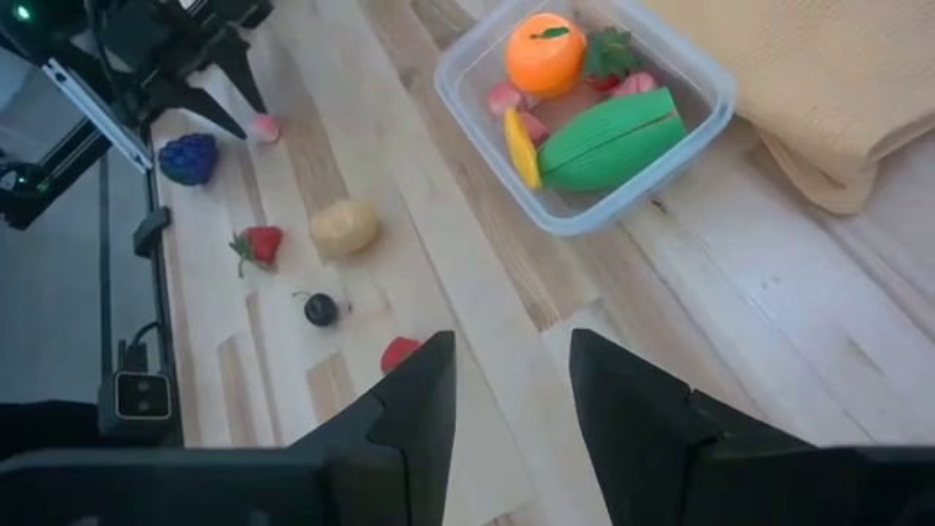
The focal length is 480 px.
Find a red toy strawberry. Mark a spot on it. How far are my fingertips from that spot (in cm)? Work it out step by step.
Where the fingertips would meet: pixel (515, 347), depth ≈ 10.9 cm
Red toy strawberry: pixel (254, 246), depth ≈ 40.8 cm
Forward = object depth − fingertip depth = 40.8 − 10.9 = 29.9 cm
Right of the fingertips ≈ -19.6 cm
Down from the fingertips ≈ -3.6 cm
Distance = √(forward² + right² + down²) = √(29.9² + (-19.6)² + (-3.6)²) = 35.9 cm
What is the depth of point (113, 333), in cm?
205.6
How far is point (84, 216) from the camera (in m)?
2.518
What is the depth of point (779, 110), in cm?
22.7
